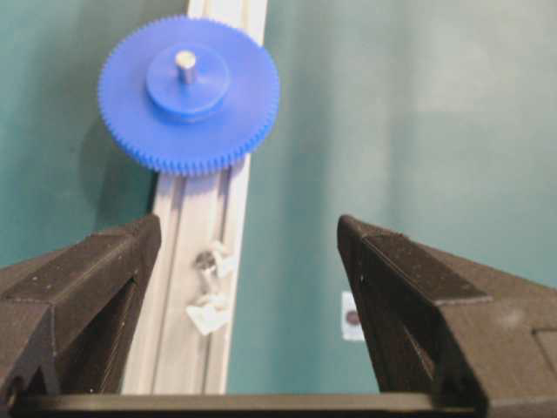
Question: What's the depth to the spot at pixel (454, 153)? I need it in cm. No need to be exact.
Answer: 44cm

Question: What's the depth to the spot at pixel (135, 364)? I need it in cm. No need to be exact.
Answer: 34cm

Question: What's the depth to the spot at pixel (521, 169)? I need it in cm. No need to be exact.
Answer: 44cm

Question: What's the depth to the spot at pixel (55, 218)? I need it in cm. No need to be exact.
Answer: 40cm

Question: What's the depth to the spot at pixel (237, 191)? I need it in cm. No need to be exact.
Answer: 39cm

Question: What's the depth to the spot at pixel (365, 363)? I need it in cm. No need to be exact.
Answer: 36cm

